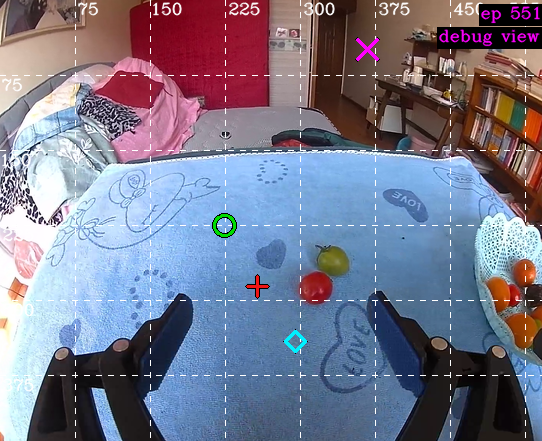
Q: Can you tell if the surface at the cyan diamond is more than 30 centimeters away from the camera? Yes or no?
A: no
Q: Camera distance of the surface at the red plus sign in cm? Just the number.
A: 21.2
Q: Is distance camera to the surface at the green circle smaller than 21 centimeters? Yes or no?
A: no
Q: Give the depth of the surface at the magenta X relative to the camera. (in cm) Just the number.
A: 300.3
